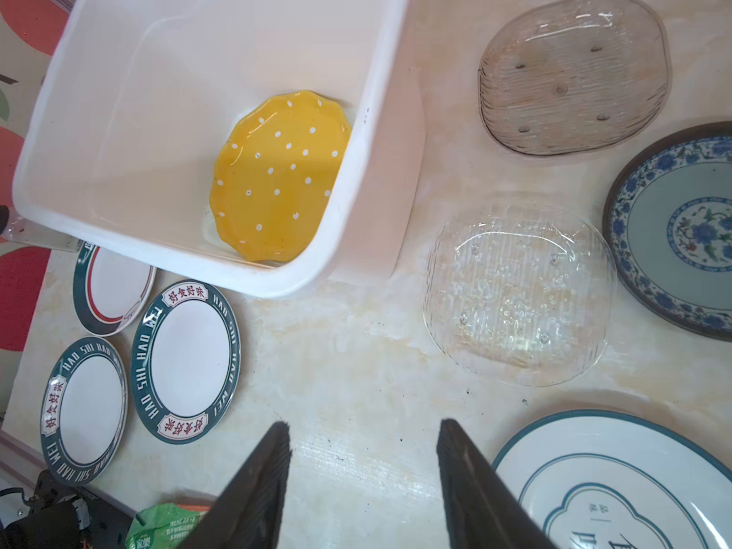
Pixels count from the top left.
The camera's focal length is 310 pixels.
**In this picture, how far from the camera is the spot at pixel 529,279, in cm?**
Around 27.9cm

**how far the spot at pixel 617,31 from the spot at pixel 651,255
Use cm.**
Around 20.1cm

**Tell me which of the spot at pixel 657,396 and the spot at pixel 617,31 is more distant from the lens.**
The spot at pixel 617,31

